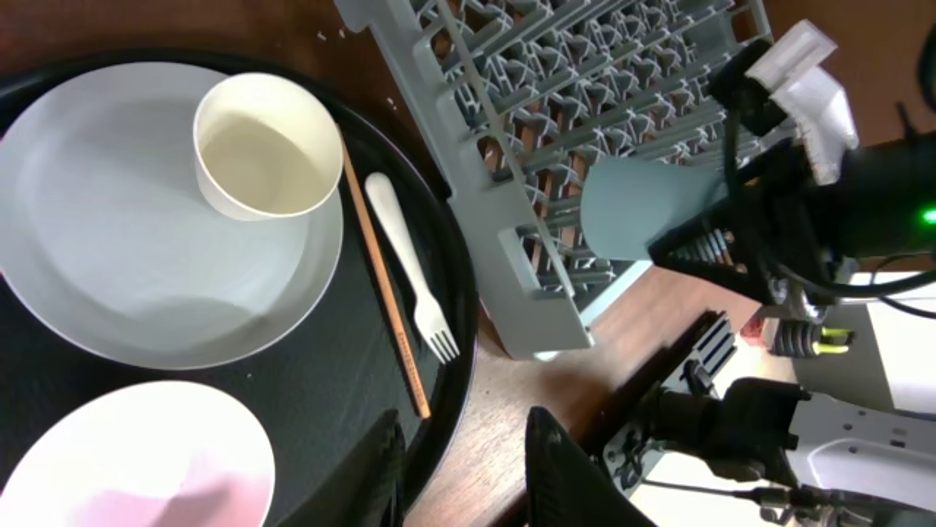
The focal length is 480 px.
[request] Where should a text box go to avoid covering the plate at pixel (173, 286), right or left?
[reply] Right
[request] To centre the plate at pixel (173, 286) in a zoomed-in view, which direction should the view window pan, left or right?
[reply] Left
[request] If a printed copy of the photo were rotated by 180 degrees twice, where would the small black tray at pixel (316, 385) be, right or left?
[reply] Left
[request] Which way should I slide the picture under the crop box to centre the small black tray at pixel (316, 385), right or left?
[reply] Right
